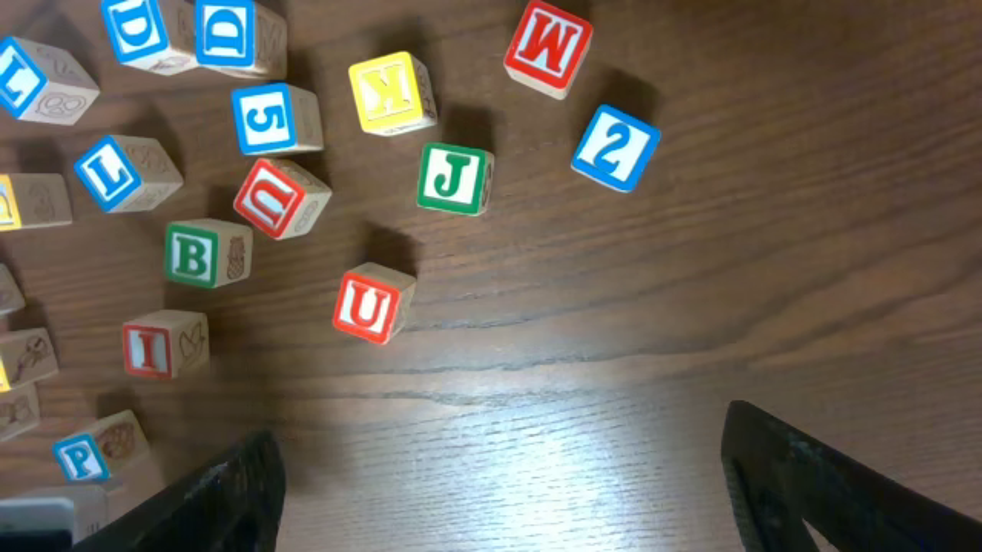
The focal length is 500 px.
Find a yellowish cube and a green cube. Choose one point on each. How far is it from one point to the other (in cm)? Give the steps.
Yellowish cube: pixel (390, 77), depth ≈ 22.5 cm
Green cube: pixel (454, 167), depth ≈ 22.8 cm
Difference in the image plane ≈ 5.0 cm
Depth difference = 22.8 - 22.5 = 0.3 cm
Total distance = sqrt(difference in the image plane^2 + depth difference^2) = sqrt(5.0^2 + 0.3^2) = 5.0 cm
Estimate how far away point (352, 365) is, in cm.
28.7
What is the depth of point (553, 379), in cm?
27.2
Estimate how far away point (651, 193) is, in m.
0.247
